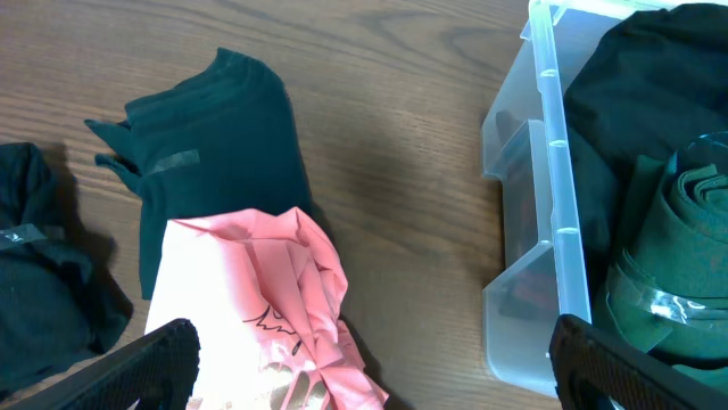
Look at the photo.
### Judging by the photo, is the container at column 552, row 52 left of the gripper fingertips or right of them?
right

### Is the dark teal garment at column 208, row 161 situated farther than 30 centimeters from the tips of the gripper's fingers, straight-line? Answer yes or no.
no

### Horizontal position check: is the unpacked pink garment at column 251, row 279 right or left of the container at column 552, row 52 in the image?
left

